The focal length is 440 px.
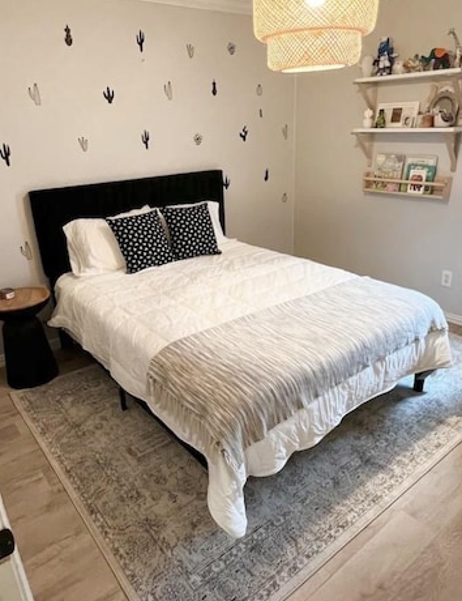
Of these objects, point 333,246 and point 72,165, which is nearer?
point 72,165

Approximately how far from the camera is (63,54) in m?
2.76

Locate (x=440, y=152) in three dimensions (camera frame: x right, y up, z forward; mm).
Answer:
(1494, 1053, 3183)

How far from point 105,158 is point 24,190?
60 cm

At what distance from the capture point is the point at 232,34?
349 cm

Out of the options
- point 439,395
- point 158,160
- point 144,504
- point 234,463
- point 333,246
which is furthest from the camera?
point 333,246

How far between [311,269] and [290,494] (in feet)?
4.47

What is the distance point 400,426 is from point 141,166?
2.47m

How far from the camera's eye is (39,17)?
2640 millimetres

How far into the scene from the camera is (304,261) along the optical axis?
2.87m

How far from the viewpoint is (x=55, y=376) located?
110 inches

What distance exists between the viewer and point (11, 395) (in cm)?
264

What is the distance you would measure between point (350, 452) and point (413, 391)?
28.0 inches

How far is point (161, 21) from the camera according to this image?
3.11m

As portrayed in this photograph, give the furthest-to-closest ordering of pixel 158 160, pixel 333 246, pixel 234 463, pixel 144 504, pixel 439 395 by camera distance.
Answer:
pixel 333 246, pixel 158 160, pixel 439 395, pixel 144 504, pixel 234 463

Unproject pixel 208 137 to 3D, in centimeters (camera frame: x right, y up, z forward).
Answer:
(-19, 131, 356)

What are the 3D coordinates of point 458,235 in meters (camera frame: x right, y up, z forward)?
(1.65, 0.46, 3.22)

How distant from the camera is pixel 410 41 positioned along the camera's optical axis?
10.4ft

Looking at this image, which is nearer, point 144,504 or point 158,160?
point 144,504

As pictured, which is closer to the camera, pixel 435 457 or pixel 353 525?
pixel 353 525

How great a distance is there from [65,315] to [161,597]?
1.80m

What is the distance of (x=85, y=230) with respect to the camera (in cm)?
287

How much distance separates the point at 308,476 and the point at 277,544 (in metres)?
0.38
